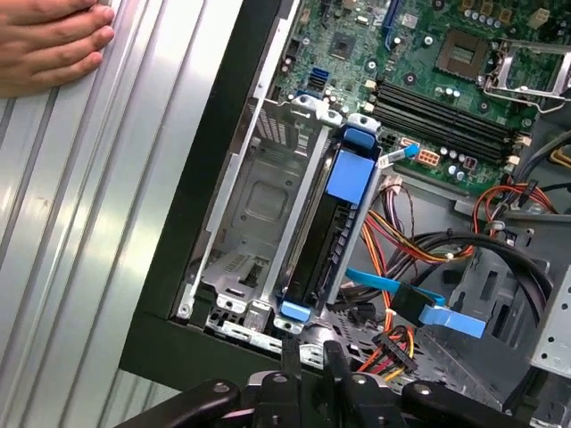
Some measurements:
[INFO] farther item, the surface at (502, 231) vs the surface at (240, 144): The surface at (502, 231)
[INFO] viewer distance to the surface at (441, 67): 33.3 centimeters
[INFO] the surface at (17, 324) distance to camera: 36.7 centimeters
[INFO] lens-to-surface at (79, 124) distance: 35.8 centimeters
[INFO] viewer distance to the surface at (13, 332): 36.8 centimeters
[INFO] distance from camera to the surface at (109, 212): 36.2 centimeters
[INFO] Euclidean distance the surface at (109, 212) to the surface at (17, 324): 15.4 centimeters
